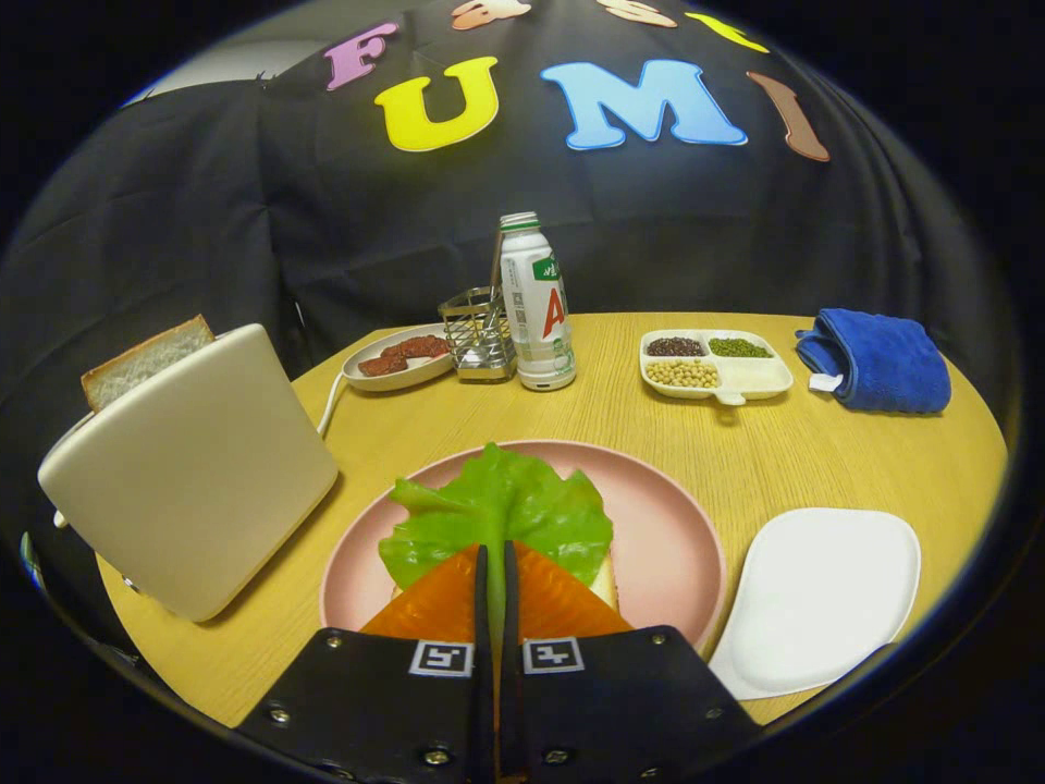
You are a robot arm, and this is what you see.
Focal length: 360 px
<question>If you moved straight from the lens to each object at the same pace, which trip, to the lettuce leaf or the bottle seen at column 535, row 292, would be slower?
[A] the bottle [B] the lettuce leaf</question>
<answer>A</answer>
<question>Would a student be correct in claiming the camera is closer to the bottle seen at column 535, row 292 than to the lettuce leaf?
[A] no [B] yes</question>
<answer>A</answer>
